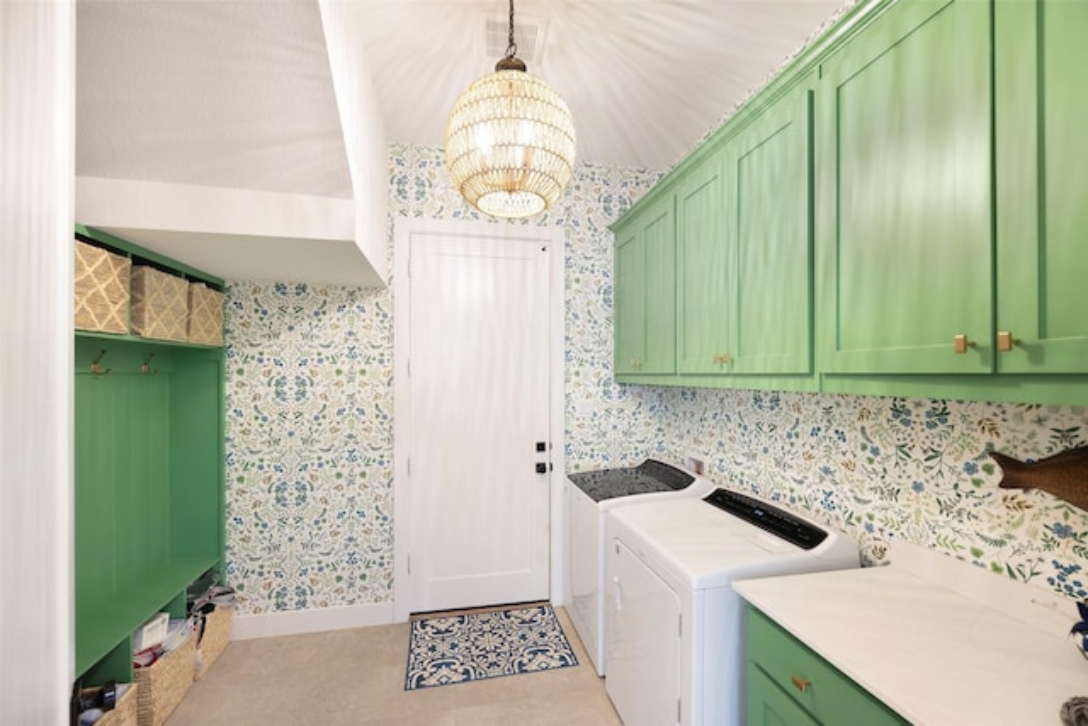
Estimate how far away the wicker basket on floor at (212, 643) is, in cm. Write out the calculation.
Edges: (222, 605), (201, 678)
Real size ≈ 37.2 cm
Size in pixels = sqrt((222 - 201)^2 + (678 - 605)^2) = 76 px
Focal length ≈ 470 px
Distance = focal length * real size / size in pixels = 470 * 37.2 / 76 = 230.1 cm
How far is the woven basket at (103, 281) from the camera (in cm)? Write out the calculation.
Edges: (103, 248), (101, 333)
Real size ≈ 29.5 cm
Size in pixels = sqrt((103 - 101)^2 + (333 - 248)^2) = 85 px
Distance = focal length * real size / size in pixels = 470 * 29.5 / 85 = 163.1 cm
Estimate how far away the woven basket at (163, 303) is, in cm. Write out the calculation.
Edges: (159, 270), (159, 340)
Real size ≈ 28.8 cm
Size in pixels = 340 - 270 = 70 px
Distance = focal length * real size / size in pixels = 470 * 28.8 / 70 = 193.4 cm
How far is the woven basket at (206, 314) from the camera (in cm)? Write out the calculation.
Edges: (206, 284), (204, 345)
Real size ≈ 29.8 cm
Size in pixels = sqrt((206 - 204)^2 + (345 - 284)^2) = 61 px
Distance = focal length * real size / size in pixels = 470 * 29.8 / 61 = 229.6 cm
